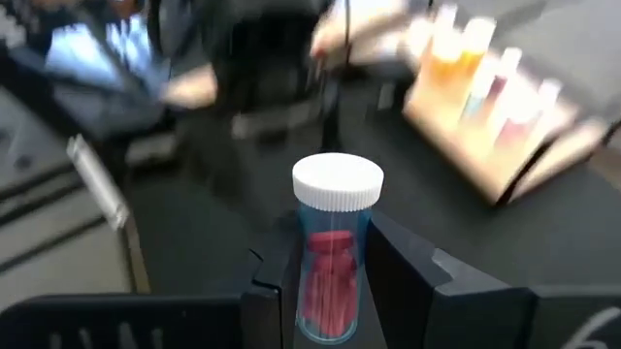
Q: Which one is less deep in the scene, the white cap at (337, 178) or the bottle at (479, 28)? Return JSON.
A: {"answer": "white cap"}
